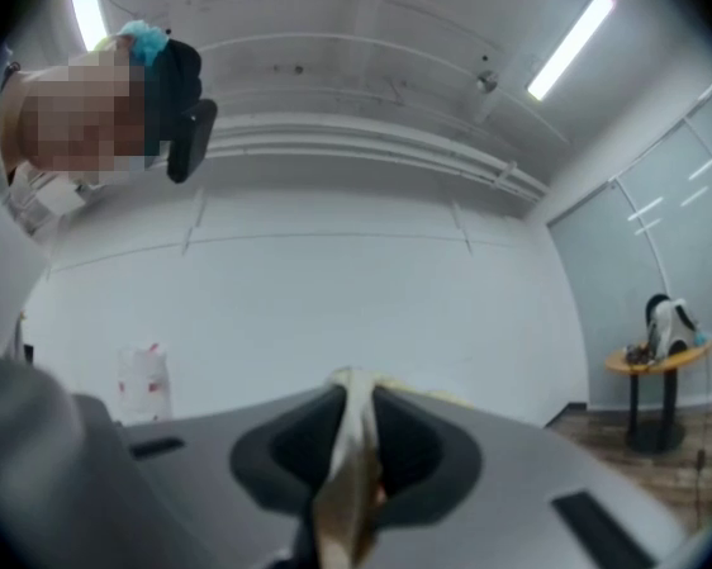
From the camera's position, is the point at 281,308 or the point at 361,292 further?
the point at 361,292

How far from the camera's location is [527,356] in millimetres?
1434

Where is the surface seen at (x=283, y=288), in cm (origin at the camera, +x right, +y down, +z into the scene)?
(-50.0, 2.4, 125.9)

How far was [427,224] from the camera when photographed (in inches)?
68.08

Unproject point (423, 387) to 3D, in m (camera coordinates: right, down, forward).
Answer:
(0.478, 0.721, 1.192)

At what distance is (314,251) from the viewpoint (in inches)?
55.01

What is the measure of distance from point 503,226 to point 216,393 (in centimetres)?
327.3

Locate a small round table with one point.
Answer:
[672, 361]

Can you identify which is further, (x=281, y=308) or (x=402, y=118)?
(x=402, y=118)

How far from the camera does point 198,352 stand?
1002 millimetres

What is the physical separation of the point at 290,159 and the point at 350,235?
1.16m

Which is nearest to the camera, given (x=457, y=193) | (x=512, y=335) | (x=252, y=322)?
(x=252, y=322)

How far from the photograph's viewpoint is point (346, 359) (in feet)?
3.86

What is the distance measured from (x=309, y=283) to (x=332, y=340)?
0.42 m

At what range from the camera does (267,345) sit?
111.5cm

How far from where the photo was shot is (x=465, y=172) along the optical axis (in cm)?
159.8

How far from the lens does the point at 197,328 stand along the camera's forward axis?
105.0 centimetres

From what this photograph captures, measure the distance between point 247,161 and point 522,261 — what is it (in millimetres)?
3311
